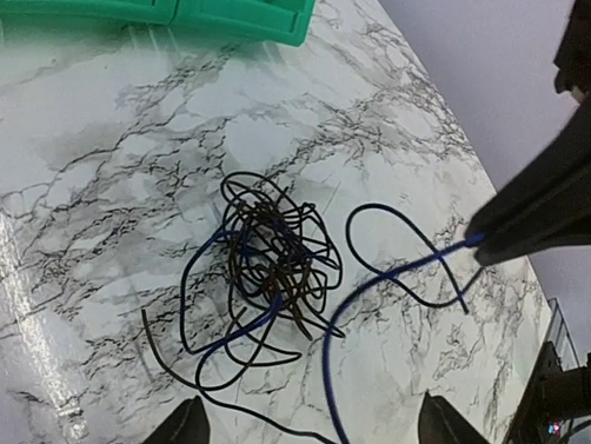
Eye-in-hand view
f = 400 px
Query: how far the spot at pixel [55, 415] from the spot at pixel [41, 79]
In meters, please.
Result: The direct distance between the spot at pixel [55, 415] and the spot at pixel [41, 79] works out to 0.176 m.
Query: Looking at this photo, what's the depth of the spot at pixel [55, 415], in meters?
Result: Looking through the camera, the spot at pixel [55, 415] is about 0.135 m away.
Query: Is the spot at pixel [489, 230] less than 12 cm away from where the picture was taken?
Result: yes
